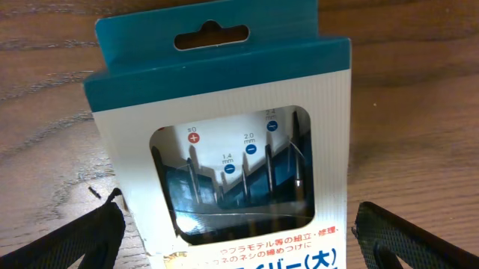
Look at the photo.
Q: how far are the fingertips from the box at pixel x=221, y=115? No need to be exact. about 2 in
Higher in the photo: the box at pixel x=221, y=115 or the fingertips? the box at pixel x=221, y=115
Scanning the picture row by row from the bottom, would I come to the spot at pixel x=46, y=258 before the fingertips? yes
